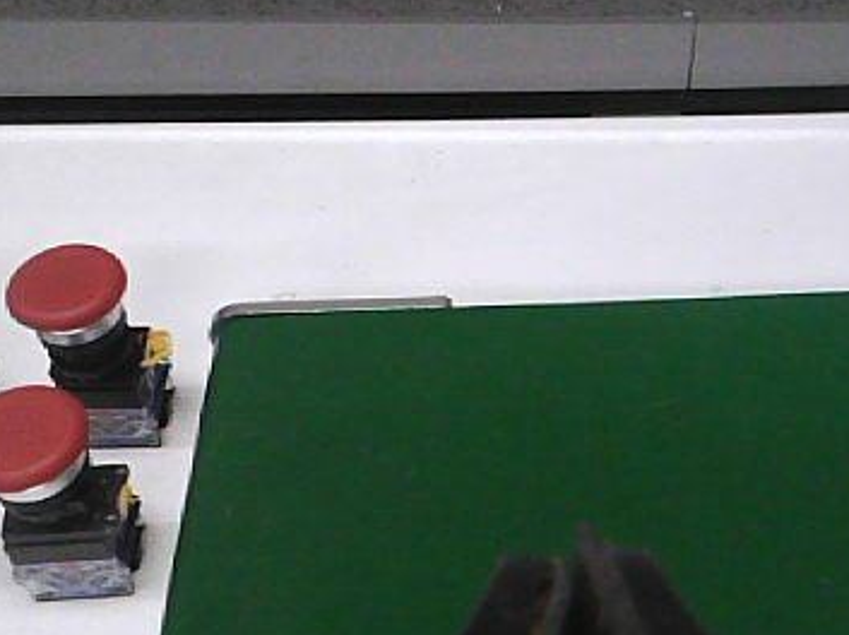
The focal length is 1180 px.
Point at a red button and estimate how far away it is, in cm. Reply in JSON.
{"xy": [66, 287], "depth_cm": 39.1}
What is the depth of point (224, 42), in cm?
53.9
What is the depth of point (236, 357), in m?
0.381
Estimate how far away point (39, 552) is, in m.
0.376
